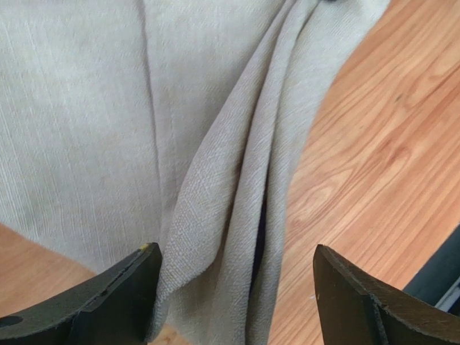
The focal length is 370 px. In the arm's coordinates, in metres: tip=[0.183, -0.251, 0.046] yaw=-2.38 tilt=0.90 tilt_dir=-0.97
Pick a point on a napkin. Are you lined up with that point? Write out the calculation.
Napkin: pixel (229, 213)
Going straight down, the gripper lands at: (236, 255)
Offset right in the picture ≈ -0.003 m
Offset up in the picture ≈ 0.016 m
Picture right, in the arm's axes = (cos(yaw), sin(yaw)) = (cos(-2.38), sin(-2.38)) = (-0.724, -0.690)
Picture up, in the arm's axes = (-sin(yaw), cos(yaw)) = (0.690, -0.724)
Move = offset right × picture right + offset up × picture up = -0.003 × (-0.724, -0.690) + 0.016 × (0.690, -0.724) = (0.013, -0.010) m
Target = tip + move = (0.183, -0.251) + (0.013, -0.010) = (0.196, -0.261) m
Distance to move = √(0.013² + (-0.010)²) = 0.016 m
Lined up (within 0.02 m)? 0.016 < 0.02, so yes
